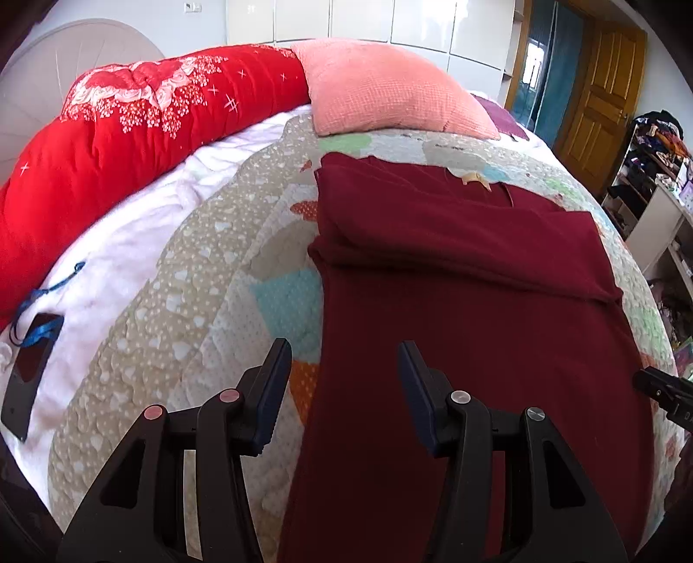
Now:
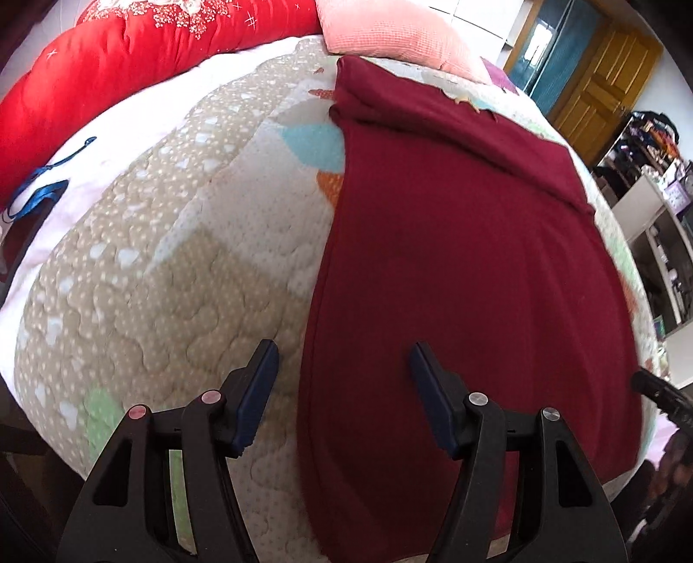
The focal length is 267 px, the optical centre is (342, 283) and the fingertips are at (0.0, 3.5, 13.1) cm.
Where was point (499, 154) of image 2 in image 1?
[514, 271]
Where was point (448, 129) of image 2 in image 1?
[453, 261]
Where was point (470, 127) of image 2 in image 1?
[479, 239]
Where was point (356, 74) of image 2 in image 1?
[336, 193]
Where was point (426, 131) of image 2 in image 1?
[425, 269]
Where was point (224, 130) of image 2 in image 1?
[194, 291]
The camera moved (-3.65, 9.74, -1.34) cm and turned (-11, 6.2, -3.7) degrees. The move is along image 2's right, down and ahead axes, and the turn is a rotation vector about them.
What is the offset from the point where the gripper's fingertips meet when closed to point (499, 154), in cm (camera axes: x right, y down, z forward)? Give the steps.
In image 1: (514, 271)
Lens distortion: too large to triangulate
Depth by eye ~ 22.5 cm
Right of the camera ~ 16.8 cm
Down from the camera ~ -13.8 cm
Offset = (right, down, depth) - fingertips = (16.8, -13.8, 22.5) - (0.0, 3.5, 13.1) = (16.8, -17.3, 9.4) cm
Would closing now pinch that exact spot? no
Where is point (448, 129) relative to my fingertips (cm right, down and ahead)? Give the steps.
In image 1: (453, 261)
Lens distortion: too large to triangulate
Depth by eye ~ 21.5 cm
Right of the camera ~ 10.4 cm
Down from the camera ~ -15.1 cm
Offset = (right, down, depth) - fingertips = (10.4, -15.1, 21.5) - (0.0, 3.5, 13.1) = (10.4, -18.6, 8.4) cm
Would closing now pinch that exact spot? no
